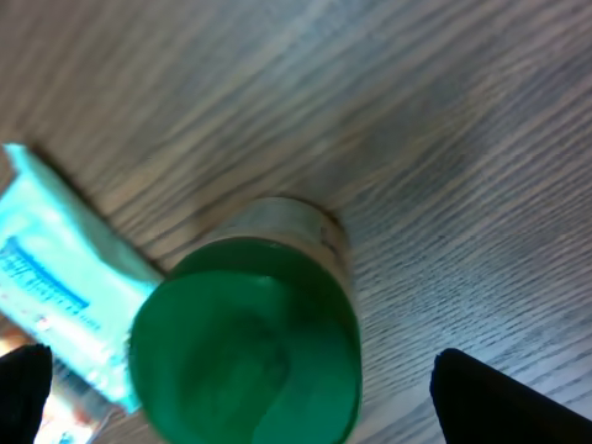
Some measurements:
TCP lateral offset to the teal pack = 9 centimetres left.
the teal pack depth value = 19 centimetres.
the green-lidded jar distance to camera = 10 centimetres.
